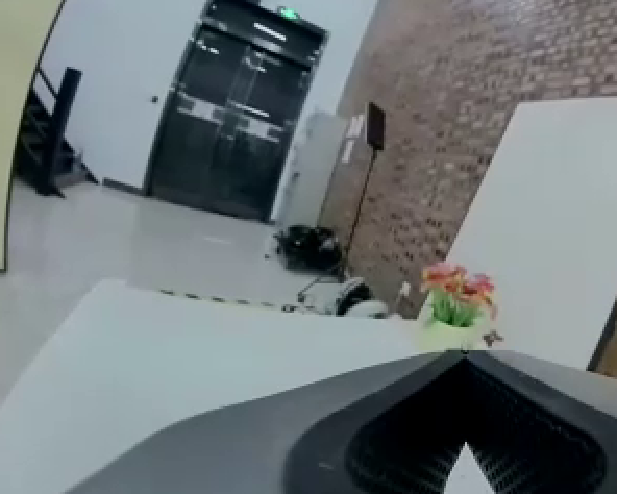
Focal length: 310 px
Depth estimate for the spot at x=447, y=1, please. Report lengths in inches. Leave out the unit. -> 94
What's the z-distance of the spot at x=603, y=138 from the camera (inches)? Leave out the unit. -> 32
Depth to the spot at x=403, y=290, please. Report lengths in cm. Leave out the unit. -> 231
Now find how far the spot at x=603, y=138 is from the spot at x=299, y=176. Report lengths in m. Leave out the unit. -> 3.85
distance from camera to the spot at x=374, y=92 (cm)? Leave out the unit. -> 362
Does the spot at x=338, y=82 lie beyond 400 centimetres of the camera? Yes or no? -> Yes.
